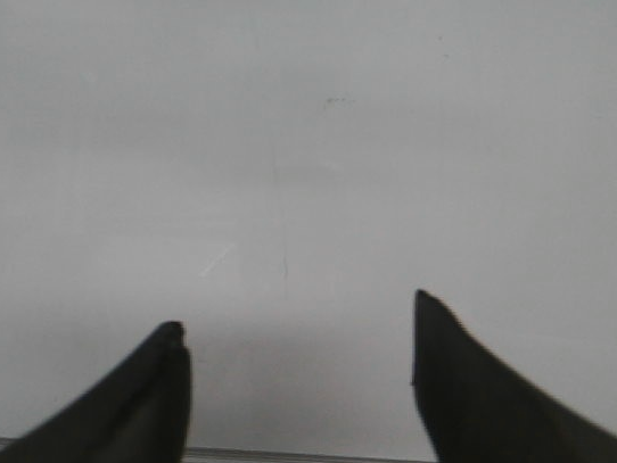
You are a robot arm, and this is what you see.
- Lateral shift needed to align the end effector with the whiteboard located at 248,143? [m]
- 0.027 metres left
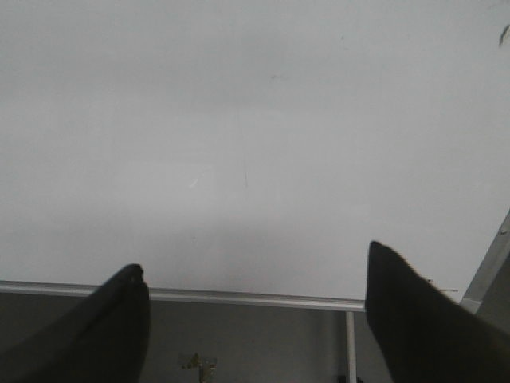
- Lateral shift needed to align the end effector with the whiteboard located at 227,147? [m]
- 0.025 metres left
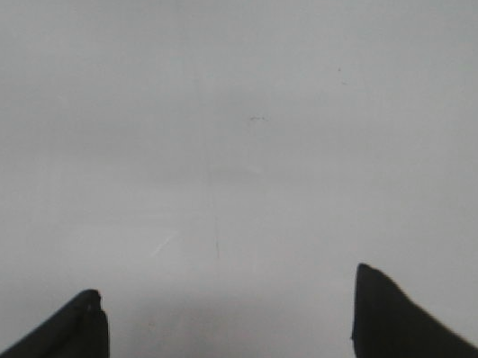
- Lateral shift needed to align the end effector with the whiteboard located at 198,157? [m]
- 0.021 metres left
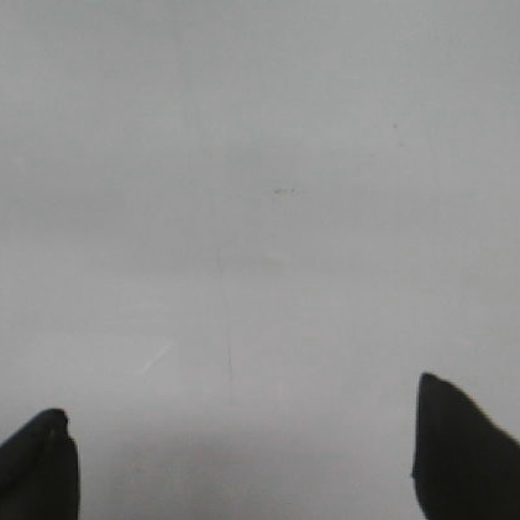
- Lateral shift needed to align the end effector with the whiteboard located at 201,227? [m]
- 0.021 metres left
